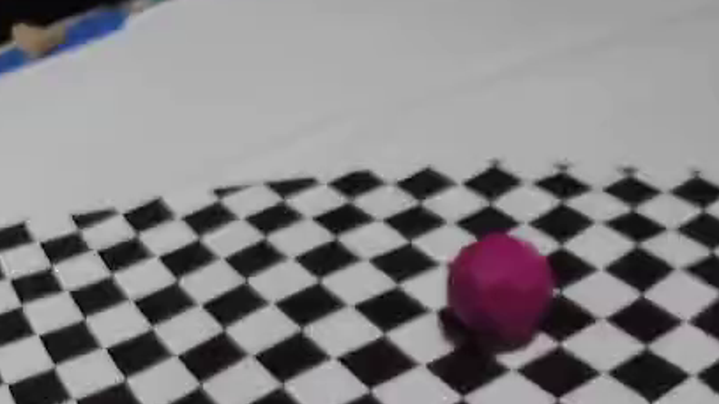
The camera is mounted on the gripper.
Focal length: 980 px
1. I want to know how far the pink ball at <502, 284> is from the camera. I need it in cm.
29.6 cm.
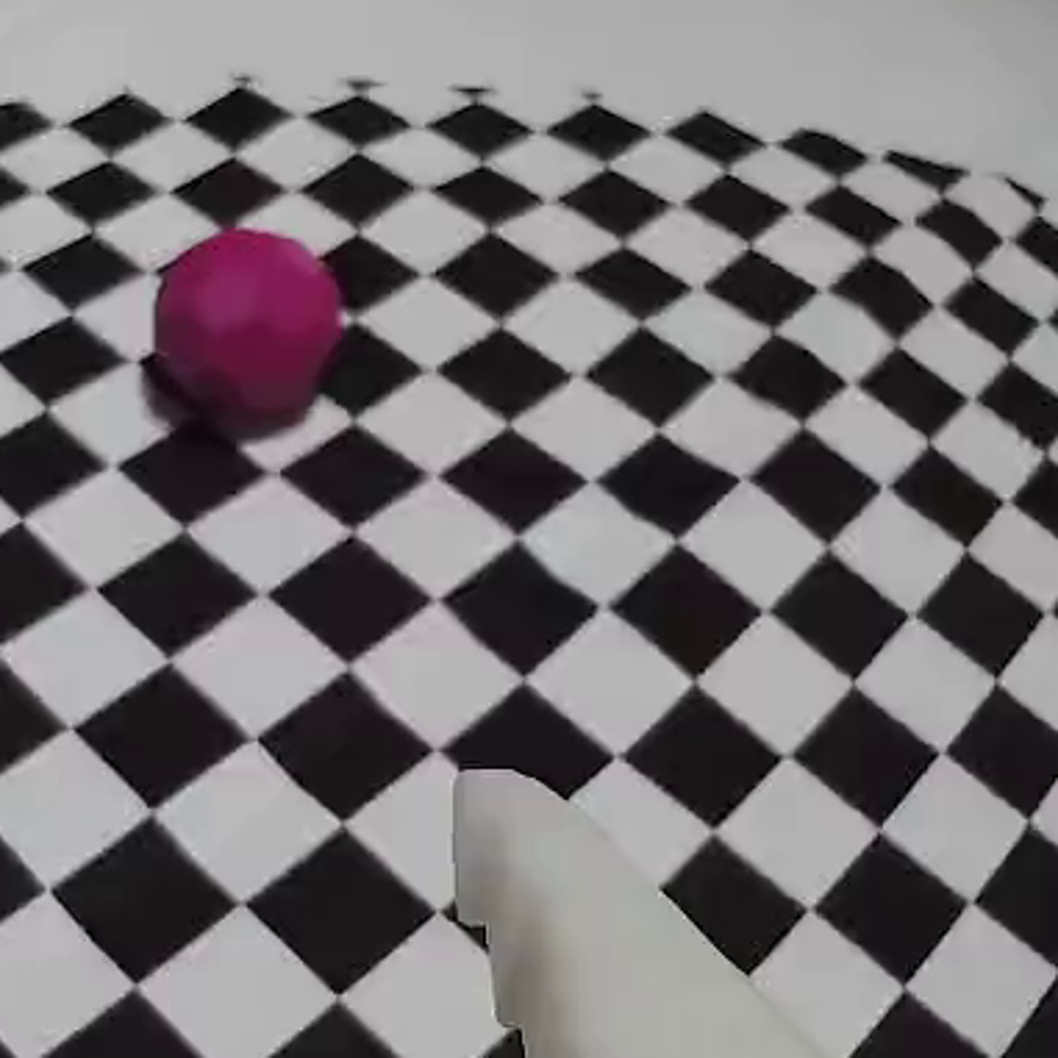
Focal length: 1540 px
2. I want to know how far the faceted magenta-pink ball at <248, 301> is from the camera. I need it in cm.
25.6 cm.
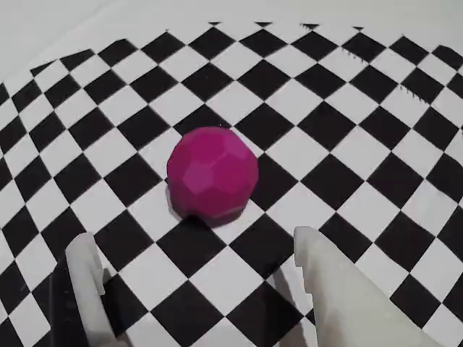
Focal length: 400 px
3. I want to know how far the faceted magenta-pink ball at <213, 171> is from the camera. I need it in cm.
13.1 cm.
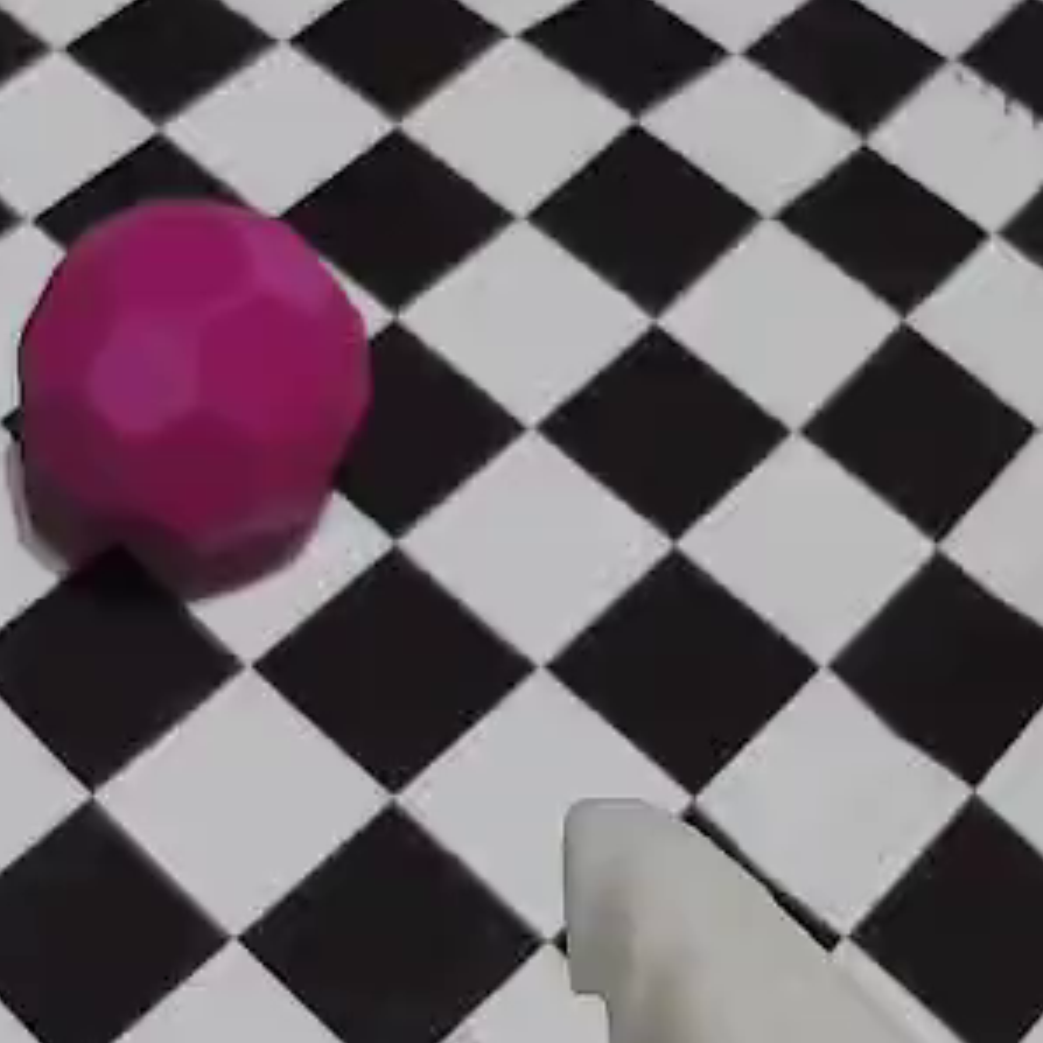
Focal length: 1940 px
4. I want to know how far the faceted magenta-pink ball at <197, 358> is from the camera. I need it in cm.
16.8 cm.
